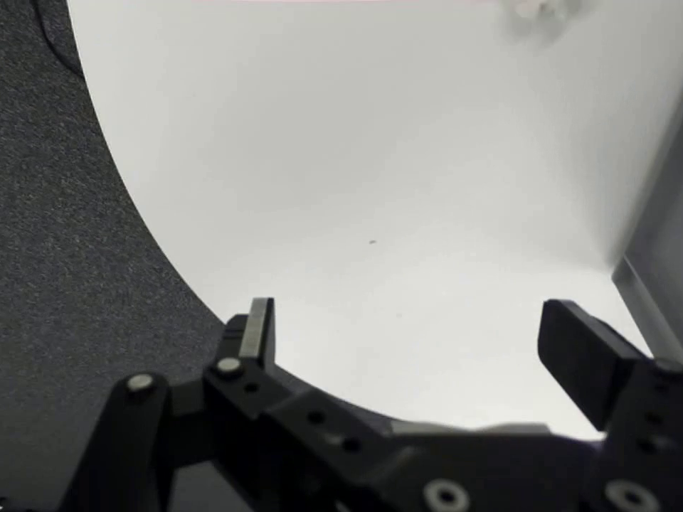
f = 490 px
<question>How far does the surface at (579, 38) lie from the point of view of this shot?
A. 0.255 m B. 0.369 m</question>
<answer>B. 0.369 m</answer>
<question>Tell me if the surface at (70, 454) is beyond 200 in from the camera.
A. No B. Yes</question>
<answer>A. No</answer>
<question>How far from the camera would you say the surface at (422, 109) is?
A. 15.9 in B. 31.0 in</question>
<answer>A. 15.9 in</answer>
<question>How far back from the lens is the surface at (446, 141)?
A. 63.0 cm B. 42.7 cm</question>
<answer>B. 42.7 cm</answer>
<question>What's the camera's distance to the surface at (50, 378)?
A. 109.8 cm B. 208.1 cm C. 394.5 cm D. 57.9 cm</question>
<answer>B. 208.1 cm</answer>
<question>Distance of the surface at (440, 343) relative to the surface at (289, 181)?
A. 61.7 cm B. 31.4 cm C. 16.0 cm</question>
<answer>B. 31.4 cm</answer>
